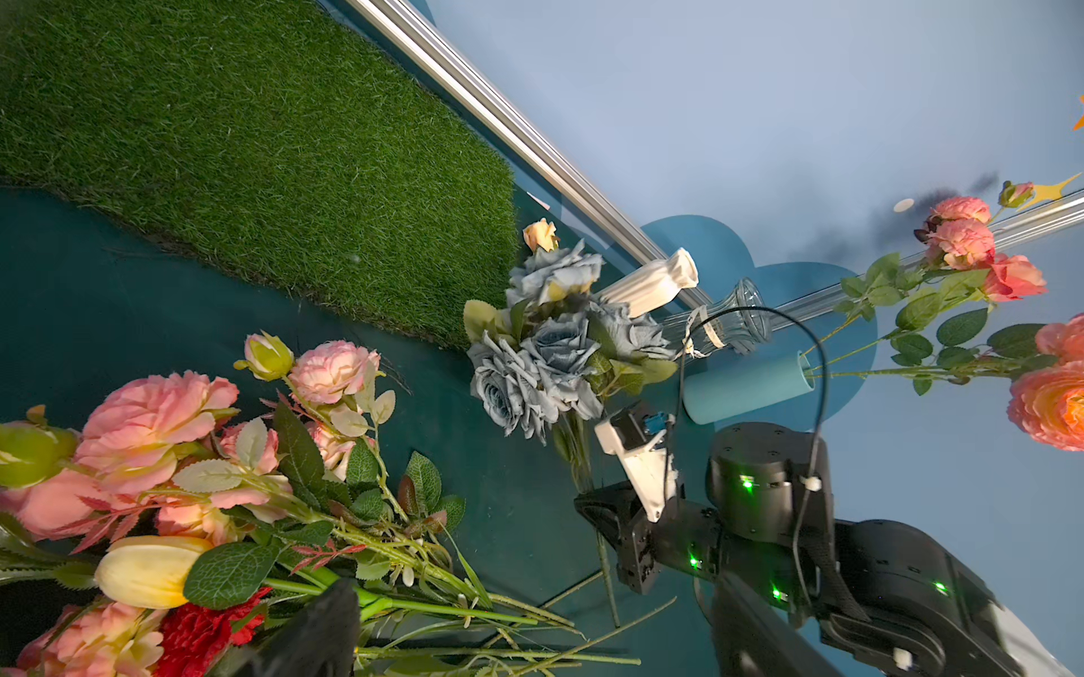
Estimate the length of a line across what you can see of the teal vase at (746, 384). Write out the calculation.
Real size ≈ 8.7 cm
Opposite edges: (739, 361), (754, 409)
Size in the image = √((754 − 739)² + (409 − 361)²) = 50 px
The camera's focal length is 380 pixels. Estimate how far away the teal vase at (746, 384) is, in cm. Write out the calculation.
Depth = focal length × real size / size in the image = 380 × 8.7 / 50 = 66.1 cm
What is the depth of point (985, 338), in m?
0.464
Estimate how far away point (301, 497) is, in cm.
25.9
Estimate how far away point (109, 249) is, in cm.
25.8
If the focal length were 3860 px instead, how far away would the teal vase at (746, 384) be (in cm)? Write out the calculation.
Depth = focal length × real size / size in the image = 3860 × 8.7 / 50 = 671.6 cm
